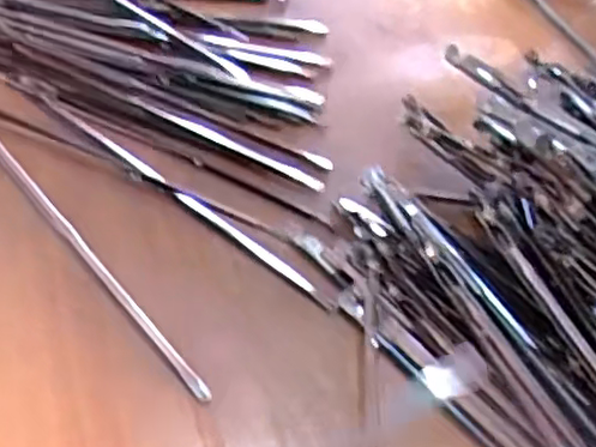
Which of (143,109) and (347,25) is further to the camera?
(347,25)

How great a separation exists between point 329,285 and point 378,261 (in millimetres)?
24

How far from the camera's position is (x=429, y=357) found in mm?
277

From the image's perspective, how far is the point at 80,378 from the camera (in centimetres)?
26.5

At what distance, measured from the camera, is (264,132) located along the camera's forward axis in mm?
350

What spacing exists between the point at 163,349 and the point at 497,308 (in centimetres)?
11.9

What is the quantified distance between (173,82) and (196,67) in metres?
0.015

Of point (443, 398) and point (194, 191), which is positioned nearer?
point (443, 398)

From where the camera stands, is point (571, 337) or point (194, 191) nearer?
point (571, 337)

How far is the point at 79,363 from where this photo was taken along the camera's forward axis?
26.8cm

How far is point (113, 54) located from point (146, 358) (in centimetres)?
16.5

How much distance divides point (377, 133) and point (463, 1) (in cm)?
12.0

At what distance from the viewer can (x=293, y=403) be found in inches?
10.56

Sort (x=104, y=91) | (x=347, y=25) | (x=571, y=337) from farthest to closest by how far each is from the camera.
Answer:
(x=347, y=25)
(x=104, y=91)
(x=571, y=337)

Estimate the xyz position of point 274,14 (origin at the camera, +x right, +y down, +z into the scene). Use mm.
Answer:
(-13, -109, 405)

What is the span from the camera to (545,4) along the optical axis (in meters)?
0.449

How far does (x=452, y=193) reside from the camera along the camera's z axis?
0.337m

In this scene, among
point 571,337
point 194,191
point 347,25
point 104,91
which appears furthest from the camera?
point 347,25

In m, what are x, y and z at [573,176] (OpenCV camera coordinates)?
(0.094, -0.016, 0.264)

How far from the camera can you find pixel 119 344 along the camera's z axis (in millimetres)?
273

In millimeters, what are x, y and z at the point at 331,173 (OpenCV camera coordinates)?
(15, -22, 339)

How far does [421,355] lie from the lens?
27.8cm

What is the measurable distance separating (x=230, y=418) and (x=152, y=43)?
0.200 metres
